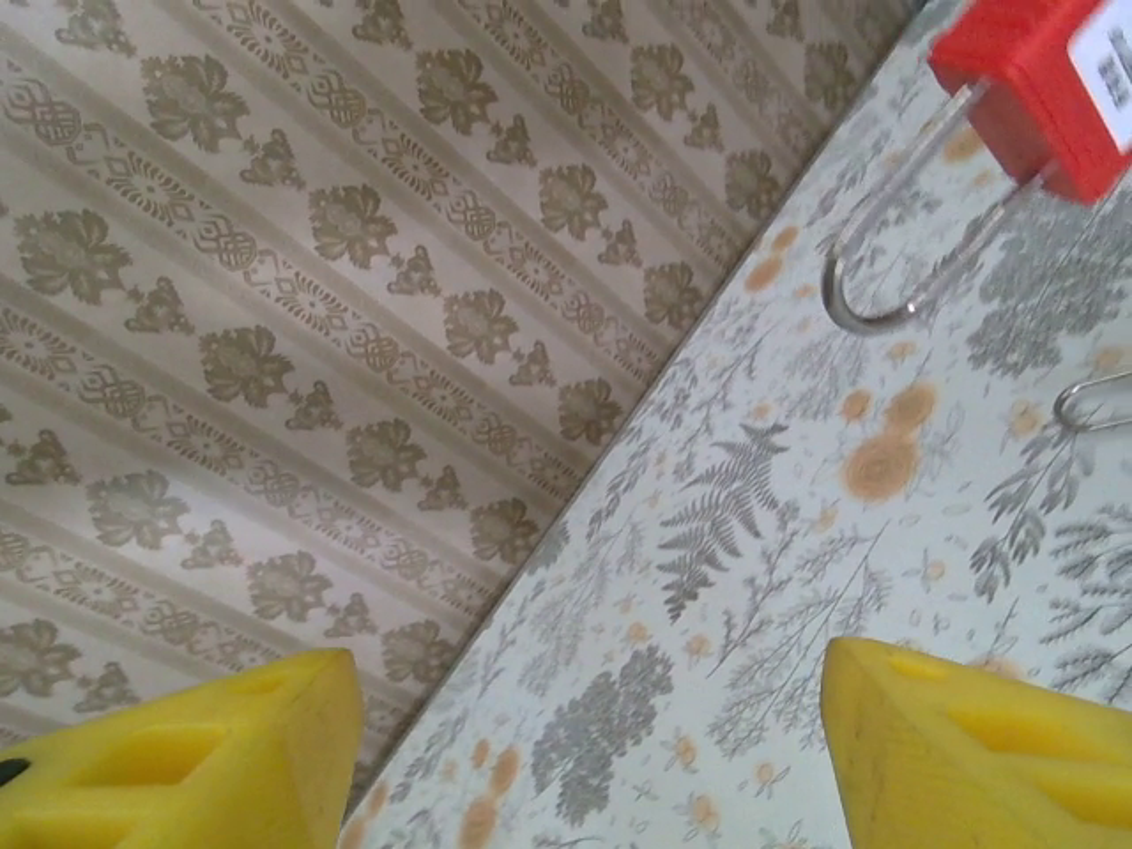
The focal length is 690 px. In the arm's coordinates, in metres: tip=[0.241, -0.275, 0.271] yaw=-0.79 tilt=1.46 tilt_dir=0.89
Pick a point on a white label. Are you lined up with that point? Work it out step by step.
White label: pixel (1102, 43)
Going straight down, the gripper lands: below the picture
Offset right in the picture ≈ 0.106 m
Offset up in the picture ≈ 0.061 m
Picture right, in the arm's axes = (cos(yaw), sin(yaw)) = (cos(-0.79), sin(-0.79)) = (0.704, -0.710)
Picture up, in the arm's axes = (-sin(yaw), cos(yaw)) = (0.710, 0.704)
Move = offset right * picture right + offset up * picture up = 0.106 * (0.704, -0.710) + 0.061 * (0.710, 0.704) = (0.118, -0.032) m
Target = tip + move = (0.241, -0.275) + (0.118, -0.032) = (0.359, -0.307) m
Length of the move = sqrt(0.118^2 + (-0.032)^2) = 0.122 m
Lined up (within 0.02 m)? 0.122 >= 0.02, so no
